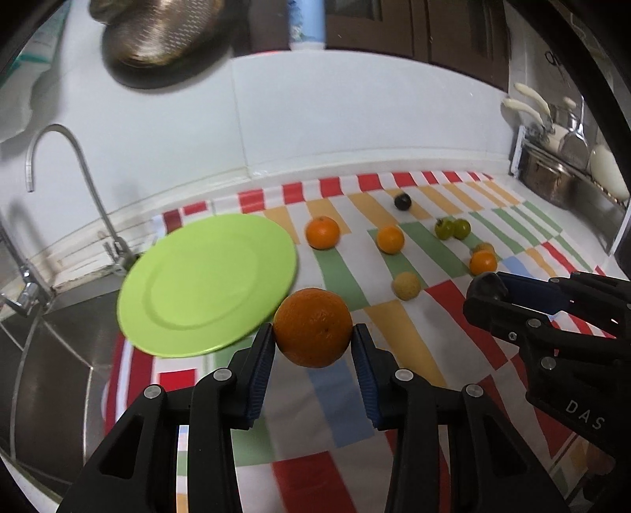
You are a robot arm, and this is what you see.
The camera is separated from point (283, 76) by 0.279 meters.
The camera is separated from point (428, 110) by 0.366 meters.
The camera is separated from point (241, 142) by 0.334 meters.
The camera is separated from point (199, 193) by 0.351 meters.
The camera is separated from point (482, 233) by 0.295 meters.
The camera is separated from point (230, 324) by 0.197 meters.
